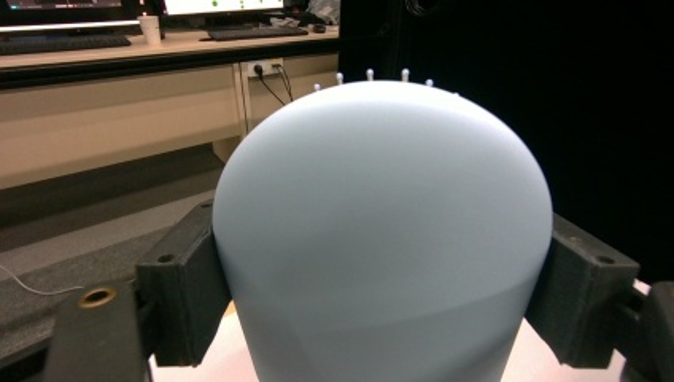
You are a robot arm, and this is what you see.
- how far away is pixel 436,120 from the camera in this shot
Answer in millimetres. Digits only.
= 67
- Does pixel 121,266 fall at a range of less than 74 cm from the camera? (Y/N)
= N
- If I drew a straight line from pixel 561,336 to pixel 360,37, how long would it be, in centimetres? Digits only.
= 137.1
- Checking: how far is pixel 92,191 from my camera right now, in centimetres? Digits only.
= 180.5
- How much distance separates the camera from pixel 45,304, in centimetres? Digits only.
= 120.0
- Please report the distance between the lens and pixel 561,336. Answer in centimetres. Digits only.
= 7.4
